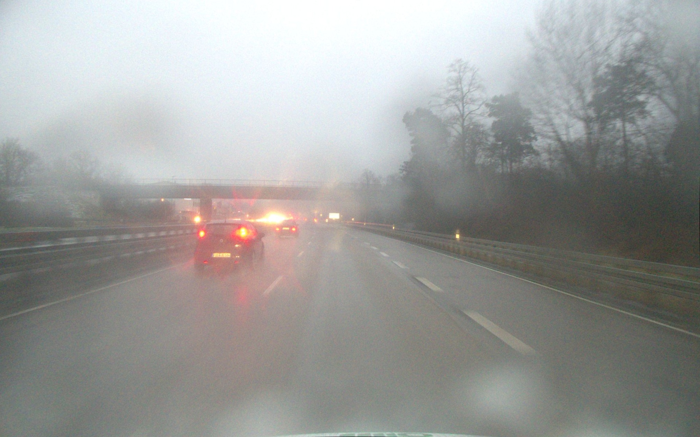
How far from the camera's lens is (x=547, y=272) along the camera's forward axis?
64.7 feet

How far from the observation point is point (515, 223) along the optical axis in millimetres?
40695

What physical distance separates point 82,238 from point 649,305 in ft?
44.1

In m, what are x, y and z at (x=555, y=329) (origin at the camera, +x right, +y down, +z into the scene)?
(3.01, 1.65, 8.88)

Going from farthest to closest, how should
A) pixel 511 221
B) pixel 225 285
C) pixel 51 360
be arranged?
pixel 511 221, pixel 225 285, pixel 51 360

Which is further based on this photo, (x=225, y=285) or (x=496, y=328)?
(x=225, y=285)

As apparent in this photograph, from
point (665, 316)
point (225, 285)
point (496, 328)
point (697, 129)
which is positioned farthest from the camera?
point (697, 129)

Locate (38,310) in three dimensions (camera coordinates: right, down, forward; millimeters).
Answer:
(-5367, 1541, 9960)

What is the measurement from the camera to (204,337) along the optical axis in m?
7.74

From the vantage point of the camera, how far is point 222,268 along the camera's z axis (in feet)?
49.5

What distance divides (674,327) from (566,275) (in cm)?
923

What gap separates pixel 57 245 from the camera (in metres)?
13.6

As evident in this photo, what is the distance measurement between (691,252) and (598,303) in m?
10.9

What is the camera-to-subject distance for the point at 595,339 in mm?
8200

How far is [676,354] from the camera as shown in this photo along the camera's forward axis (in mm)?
7397

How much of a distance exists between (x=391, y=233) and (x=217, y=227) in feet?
142

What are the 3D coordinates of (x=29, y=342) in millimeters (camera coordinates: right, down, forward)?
(-4070, 1524, 7348)

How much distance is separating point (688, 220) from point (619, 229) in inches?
184

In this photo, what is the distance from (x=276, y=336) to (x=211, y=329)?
1.04 metres

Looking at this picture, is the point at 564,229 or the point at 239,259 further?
the point at 564,229

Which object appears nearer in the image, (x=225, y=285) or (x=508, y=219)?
(x=225, y=285)

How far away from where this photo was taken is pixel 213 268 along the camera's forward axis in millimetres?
15041

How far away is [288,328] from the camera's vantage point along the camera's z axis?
8.37 metres
